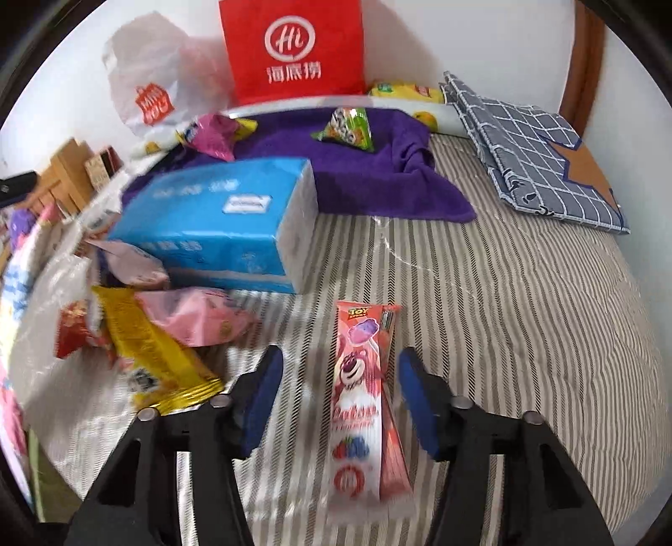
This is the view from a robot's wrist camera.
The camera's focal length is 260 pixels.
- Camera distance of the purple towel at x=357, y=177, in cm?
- About 18.2 cm.
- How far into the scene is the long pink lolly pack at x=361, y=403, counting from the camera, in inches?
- About 4.9 in.
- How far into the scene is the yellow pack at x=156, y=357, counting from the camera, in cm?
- About 10.5 cm.
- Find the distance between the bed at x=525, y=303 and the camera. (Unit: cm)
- About 15.6 cm.
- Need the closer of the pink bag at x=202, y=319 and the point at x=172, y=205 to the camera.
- The pink bag at x=202, y=319.
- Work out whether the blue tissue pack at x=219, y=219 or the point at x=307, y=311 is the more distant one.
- The point at x=307, y=311.
